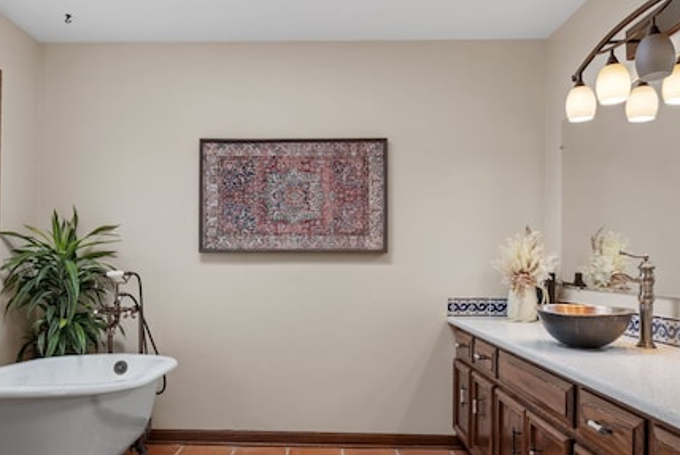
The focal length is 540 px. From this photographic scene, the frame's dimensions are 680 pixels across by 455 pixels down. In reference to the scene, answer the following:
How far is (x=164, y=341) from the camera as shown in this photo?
129 inches

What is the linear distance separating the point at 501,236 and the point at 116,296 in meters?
2.36

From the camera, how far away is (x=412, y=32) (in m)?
3.35

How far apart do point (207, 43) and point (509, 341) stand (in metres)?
2.50

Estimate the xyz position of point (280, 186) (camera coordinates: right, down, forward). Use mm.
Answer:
(-375, -247, 3350)

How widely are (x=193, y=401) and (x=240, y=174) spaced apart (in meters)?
1.46

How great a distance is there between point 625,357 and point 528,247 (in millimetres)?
1188

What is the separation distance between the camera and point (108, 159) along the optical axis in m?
3.36

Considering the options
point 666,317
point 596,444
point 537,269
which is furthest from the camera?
point 537,269

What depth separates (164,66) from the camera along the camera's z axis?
3406 millimetres

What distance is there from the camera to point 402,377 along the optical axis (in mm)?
3323

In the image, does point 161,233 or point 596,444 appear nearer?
point 596,444

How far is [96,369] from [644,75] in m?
2.86

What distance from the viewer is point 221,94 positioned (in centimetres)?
340

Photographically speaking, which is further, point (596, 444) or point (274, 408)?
point (274, 408)

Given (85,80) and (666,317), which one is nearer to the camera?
(666,317)

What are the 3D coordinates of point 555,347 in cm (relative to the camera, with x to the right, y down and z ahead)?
(87, 49, 222)

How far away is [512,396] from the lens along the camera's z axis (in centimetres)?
237

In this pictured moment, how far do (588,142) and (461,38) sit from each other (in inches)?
40.9

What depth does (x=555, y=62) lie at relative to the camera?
336 centimetres

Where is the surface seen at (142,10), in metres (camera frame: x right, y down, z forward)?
(-1.10, -1.19, 2.99)

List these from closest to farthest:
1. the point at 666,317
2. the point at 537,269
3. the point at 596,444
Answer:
the point at 596,444
the point at 666,317
the point at 537,269

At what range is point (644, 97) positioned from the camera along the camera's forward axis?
239 centimetres
